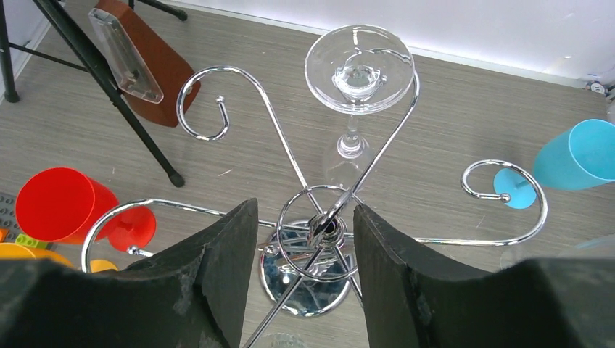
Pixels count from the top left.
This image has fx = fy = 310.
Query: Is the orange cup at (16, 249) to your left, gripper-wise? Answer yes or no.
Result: yes
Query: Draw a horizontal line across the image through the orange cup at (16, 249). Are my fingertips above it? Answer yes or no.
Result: yes
